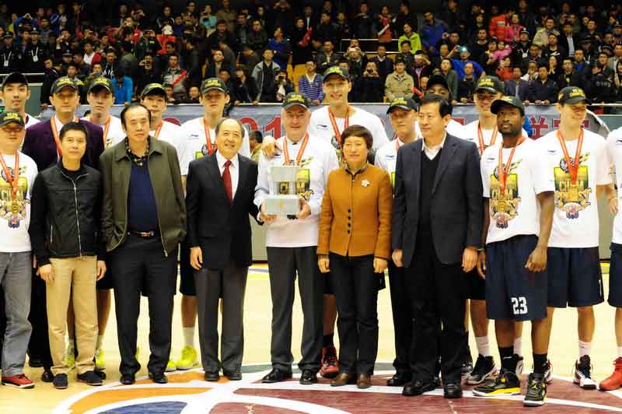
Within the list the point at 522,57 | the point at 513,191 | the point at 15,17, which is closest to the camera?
the point at 513,191

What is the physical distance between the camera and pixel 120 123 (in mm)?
8031

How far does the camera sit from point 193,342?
8062 millimetres

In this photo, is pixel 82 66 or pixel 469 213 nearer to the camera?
pixel 469 213

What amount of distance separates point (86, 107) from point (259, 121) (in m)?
2.69

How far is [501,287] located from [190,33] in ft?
46.3

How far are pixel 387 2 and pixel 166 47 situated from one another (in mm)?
7050

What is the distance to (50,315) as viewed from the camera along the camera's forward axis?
7.16 metres

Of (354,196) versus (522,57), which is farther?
(522,57)

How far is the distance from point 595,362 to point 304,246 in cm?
270

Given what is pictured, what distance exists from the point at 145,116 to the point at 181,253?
113 centimetres

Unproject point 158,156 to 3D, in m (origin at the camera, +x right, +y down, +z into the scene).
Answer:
(-1.18, -0.39, 7.22)

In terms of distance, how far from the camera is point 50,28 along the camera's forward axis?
2141 cm

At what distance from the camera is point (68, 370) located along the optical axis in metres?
7.22

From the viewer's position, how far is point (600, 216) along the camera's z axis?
1370 cm

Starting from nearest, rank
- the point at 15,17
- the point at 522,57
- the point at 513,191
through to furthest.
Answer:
the point at 513,191
the point at 522,57
the point at 15,17

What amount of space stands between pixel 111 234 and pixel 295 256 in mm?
1416

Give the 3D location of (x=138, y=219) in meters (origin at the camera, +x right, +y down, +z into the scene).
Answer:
(-1.32, 0.10, 7.11)

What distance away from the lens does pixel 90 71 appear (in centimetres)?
1806

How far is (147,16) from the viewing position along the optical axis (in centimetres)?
2272

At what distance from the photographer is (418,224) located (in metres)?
6.72

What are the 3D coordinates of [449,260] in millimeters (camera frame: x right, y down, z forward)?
(980, 378, 6617)

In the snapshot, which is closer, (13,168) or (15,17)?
(13,168)
